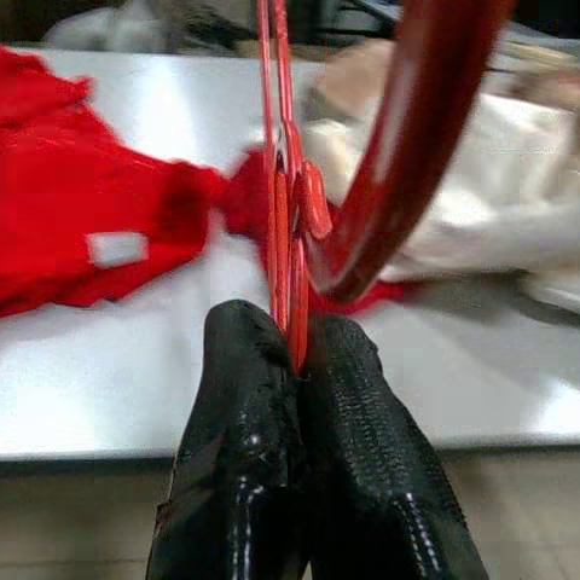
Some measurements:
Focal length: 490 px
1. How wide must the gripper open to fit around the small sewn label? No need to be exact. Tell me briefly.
The width of the small sewn label is 2 cm.
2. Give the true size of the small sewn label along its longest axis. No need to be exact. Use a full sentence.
A ruler laid along the small sewn label would read about 3 cm.
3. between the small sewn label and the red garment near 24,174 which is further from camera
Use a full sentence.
Comparing how far the small sewn label and the red garment near 24,174 are from the camera, the farther is the red garment.
